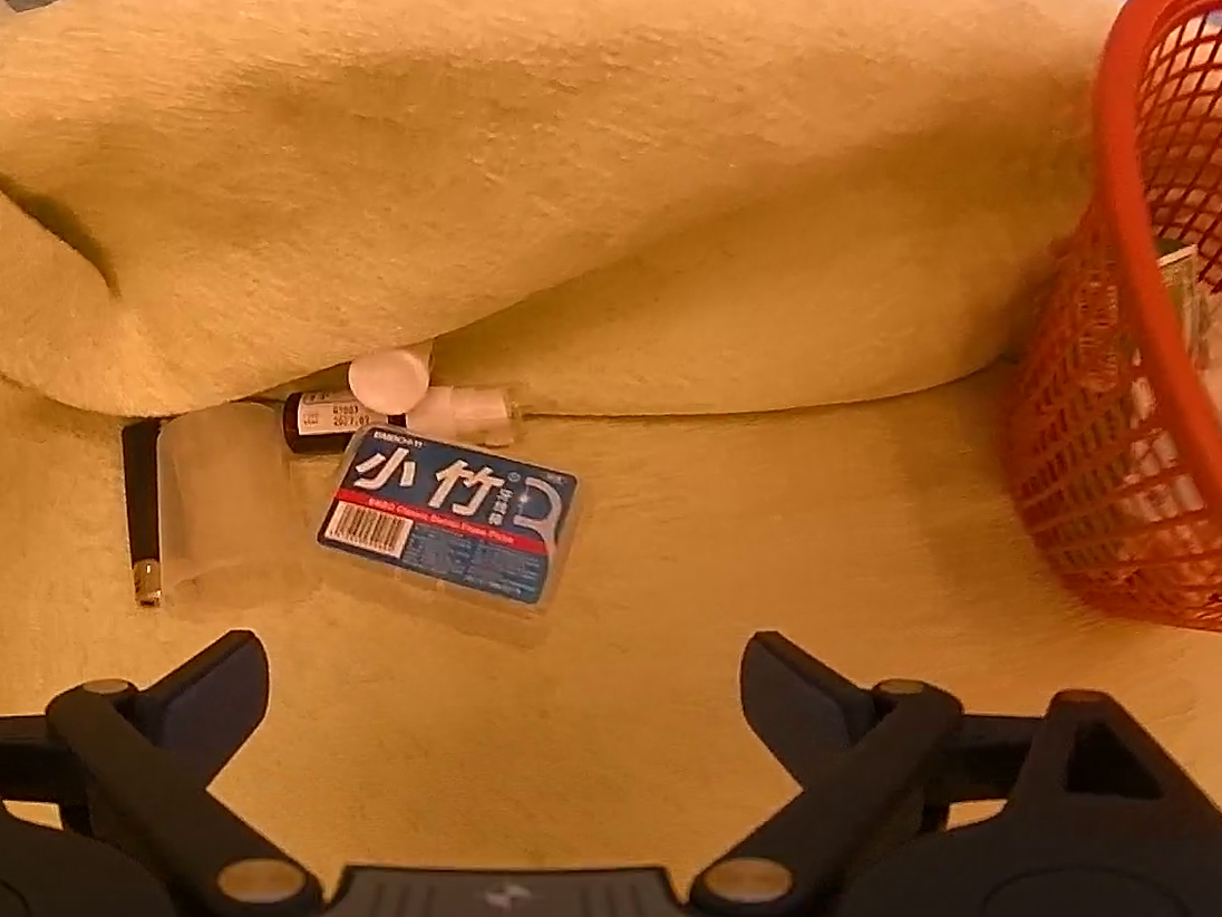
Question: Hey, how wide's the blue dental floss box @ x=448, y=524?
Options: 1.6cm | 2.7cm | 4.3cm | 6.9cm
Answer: 4.3cm

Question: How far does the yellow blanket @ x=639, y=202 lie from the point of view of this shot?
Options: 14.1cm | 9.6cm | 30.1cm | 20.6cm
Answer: 20.6cm

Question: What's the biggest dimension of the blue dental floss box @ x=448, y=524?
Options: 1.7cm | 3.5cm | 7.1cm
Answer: 7.1cm

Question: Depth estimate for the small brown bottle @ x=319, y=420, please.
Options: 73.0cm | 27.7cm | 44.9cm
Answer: 27.7cm

